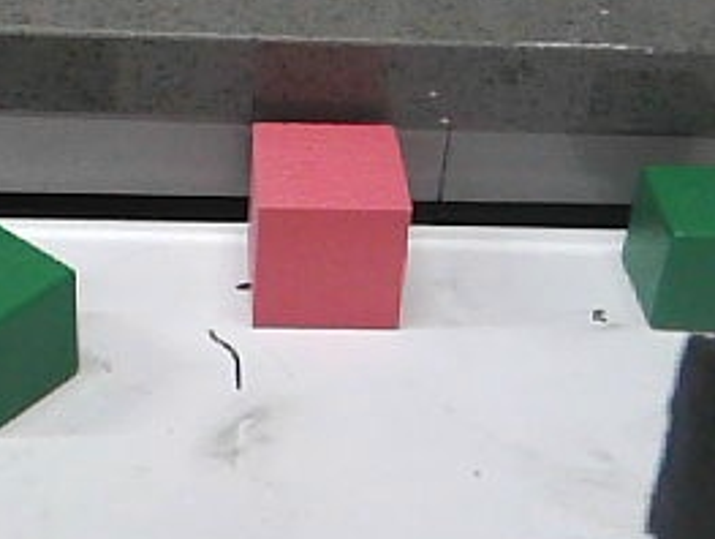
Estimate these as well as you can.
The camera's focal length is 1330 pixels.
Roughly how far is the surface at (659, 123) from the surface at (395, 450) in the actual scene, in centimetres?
18.9 cm

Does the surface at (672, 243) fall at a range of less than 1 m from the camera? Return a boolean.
True

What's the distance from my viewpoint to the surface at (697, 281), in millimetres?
545 mm

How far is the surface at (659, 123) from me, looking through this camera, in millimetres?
576 mm

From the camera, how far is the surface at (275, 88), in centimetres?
54.8 cm

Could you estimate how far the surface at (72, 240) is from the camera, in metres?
0.568 m

